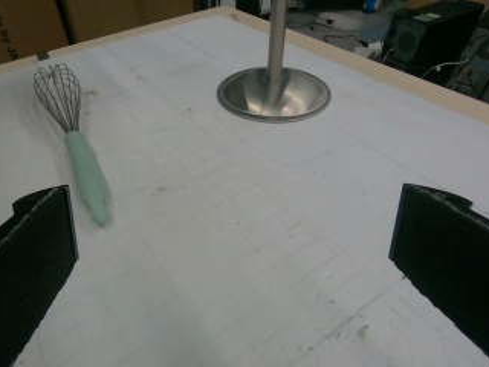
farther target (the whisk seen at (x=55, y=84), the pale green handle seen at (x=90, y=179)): the whisk
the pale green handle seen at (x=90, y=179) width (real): 2.5 centimetres
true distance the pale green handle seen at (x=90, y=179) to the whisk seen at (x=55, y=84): 26.5 centimetres
